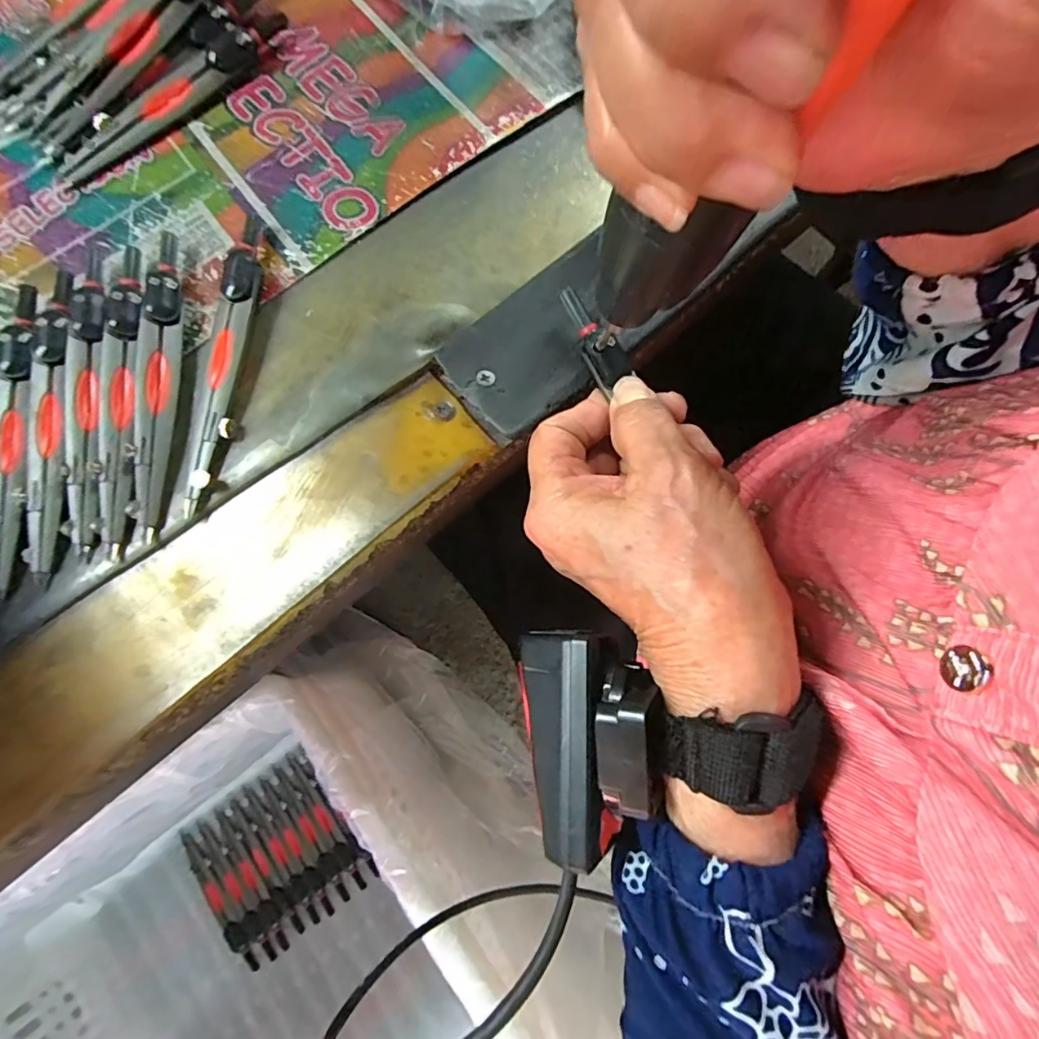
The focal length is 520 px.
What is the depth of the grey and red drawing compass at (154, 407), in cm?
20.9
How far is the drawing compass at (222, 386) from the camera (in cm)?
21.4
